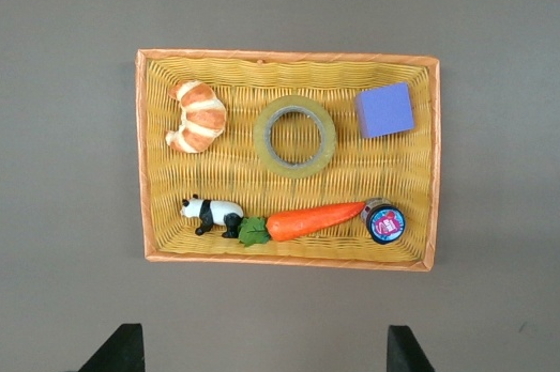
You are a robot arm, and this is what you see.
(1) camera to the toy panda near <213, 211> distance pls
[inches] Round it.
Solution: The toy panda near <213, 211> has a depth from the camera of 23in.
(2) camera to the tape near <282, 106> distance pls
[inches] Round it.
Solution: The tape near <282, 106> has a depth from the camera of 22in.
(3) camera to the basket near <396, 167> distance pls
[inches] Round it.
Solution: The basket near <396, 167> has a depth from the camera of 24in.
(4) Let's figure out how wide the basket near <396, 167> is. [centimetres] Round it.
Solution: The width across the basket near <396, 167> works out to 28cm.
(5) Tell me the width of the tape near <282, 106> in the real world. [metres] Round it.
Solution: Side to side, the width of the tape near <282, 106> is about 0.11m.
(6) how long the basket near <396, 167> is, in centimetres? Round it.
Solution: The estimate for the length of the basket near <396, 167> is 40cm.
